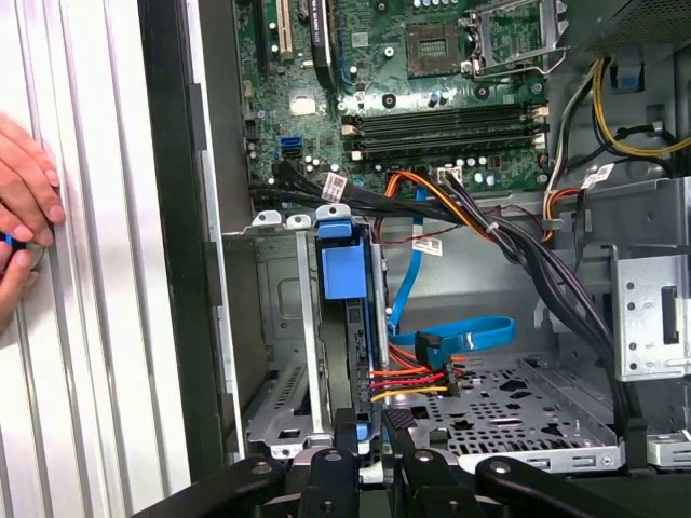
> Who's farther from the camera here, the surface at <17, 95> or the disk seen at <346, 271>?
a) the disk seen at <346, 271>
b) the surface at <17, 95>
b
> How much distance lies between the surface at <452, 18> and the disk seen at <346, 271>, point to point?
a) 55 cm
b) 25 cm
c) 119 cm
d) 260 cm
b
> camera to the surface at <690, 254> distance pls
a) 20 cm
b) 65 cm
c) 36 cm
d) 11 cm
a
> Say how far the surface at <207, 270> is from the surface at <626, 476>.
a) 11 cm
b) 23 cm
b
> Compute the depth of the surface at <163, 159> in camera coordinates.
a) 20 cm
b) 43 cm
c) 10 cm
a
> Say how far the surface at <690, 254> is from the surface at <528, 192>.
a) 5 cm
b) 16 cm
c) 9 cm
d) 3 cm
b
